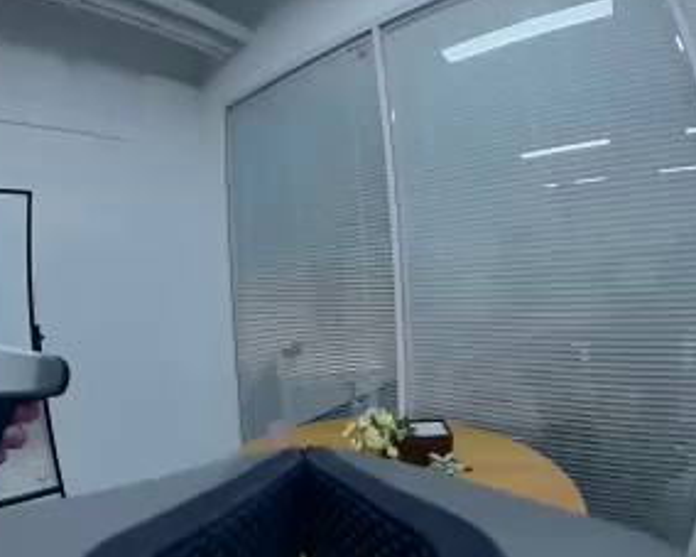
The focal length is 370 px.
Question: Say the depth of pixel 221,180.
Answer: approx. 212.3cm

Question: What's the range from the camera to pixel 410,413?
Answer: approx. 146.1cm

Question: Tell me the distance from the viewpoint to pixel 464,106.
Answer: approx. 127.6cm

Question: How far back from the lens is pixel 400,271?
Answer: approx. 145.4cm

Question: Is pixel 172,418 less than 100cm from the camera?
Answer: no

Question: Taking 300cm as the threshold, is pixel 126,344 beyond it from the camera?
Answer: no

